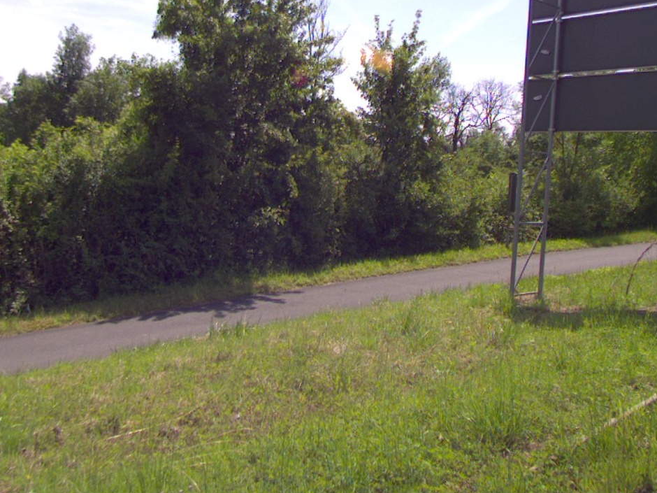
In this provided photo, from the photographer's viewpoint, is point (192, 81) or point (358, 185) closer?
point (192, 81)

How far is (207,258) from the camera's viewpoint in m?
13.0

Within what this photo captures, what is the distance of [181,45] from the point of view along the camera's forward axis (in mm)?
15585

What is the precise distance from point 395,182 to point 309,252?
3.11 metres

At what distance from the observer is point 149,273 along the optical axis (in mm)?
12314

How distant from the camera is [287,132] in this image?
14791mm

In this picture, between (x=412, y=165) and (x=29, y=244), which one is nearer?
(x=29, y=244)

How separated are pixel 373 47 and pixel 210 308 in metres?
9.88

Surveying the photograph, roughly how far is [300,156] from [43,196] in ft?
21.4

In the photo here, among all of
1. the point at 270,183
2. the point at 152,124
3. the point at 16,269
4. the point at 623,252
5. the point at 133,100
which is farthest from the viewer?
the point at 623,252

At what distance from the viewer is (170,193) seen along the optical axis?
12901 millimetres

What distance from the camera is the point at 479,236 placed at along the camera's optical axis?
19.0m

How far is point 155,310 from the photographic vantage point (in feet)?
36.7

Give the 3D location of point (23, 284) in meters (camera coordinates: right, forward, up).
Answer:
(-4.90, 10.84, -0.60)

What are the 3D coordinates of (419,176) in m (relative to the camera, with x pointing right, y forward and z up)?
(2.28, 17.68, 1.70)

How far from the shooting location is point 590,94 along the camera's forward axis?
383 inches

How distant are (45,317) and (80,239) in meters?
1.86

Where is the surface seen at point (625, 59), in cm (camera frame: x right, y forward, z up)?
(390, 938, 239)

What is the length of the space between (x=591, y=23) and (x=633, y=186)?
15027mm

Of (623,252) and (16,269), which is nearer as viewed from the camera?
(16,269)

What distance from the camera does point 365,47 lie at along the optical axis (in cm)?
1832

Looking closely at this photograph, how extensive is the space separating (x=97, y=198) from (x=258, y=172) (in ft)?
11.7

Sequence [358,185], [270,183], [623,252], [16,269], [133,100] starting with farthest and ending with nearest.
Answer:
[623,252]
[358,185]
[270,183]
[133,100]
[16,269]
